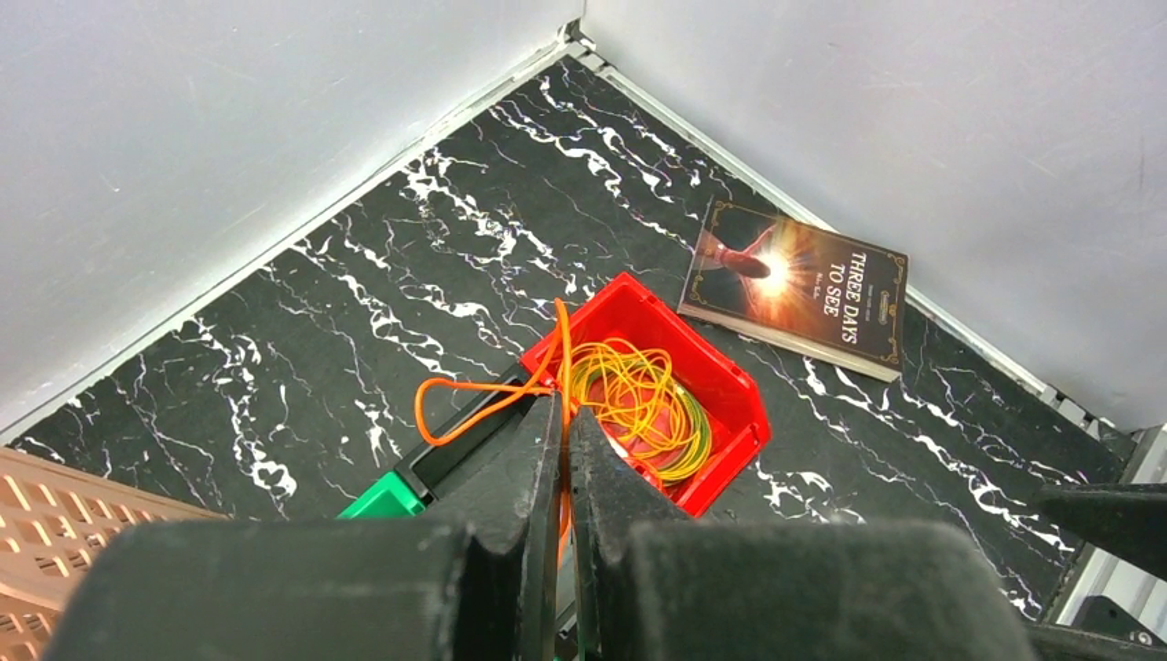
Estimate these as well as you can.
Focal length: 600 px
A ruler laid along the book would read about 21 centimetres.
